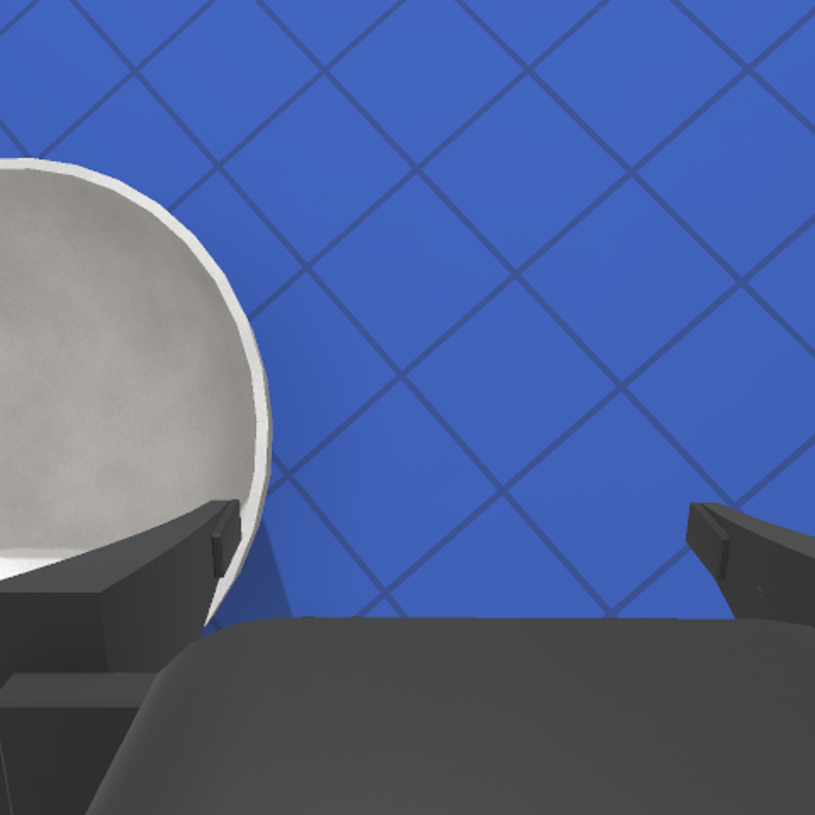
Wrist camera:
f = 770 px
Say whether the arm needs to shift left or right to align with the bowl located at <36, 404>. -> left
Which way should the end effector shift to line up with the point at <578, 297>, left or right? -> right
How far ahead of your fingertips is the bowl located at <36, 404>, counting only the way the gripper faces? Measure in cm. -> around 11 cm
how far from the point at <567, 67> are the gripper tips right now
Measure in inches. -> around 7 in
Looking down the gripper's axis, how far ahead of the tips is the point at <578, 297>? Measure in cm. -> around 10 cm
